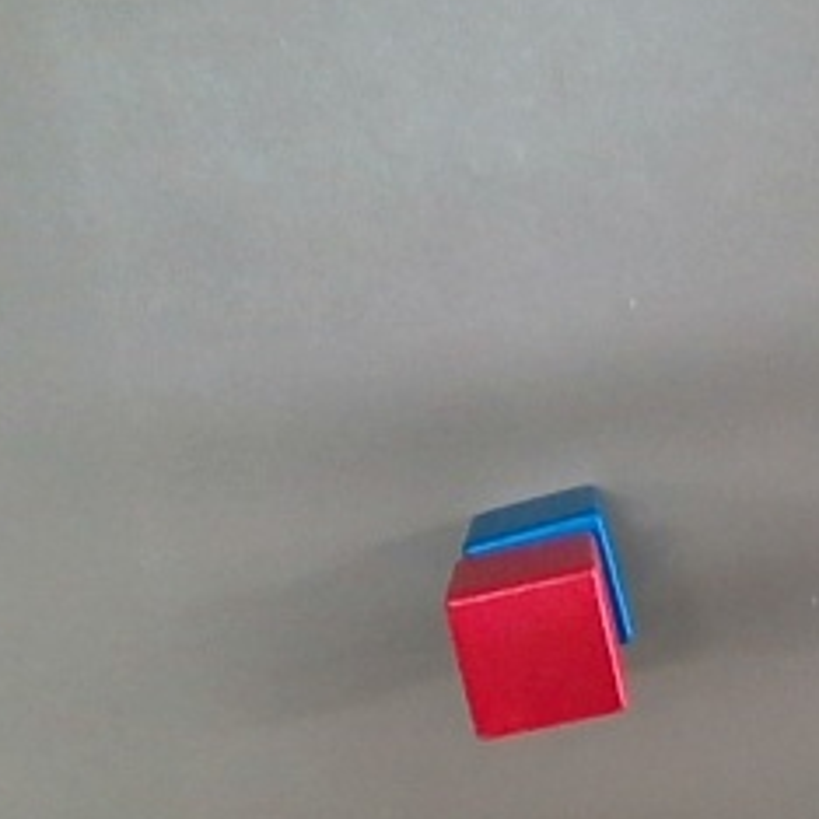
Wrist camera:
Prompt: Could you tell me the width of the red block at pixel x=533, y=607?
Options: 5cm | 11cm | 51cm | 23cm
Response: 5cm

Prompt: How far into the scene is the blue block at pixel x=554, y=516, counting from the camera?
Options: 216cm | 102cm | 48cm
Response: 48cm

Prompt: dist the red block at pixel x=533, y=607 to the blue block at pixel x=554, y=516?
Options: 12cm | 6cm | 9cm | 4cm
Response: 6cm

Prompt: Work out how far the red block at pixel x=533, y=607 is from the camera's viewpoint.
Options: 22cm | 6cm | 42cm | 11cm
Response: 42cm

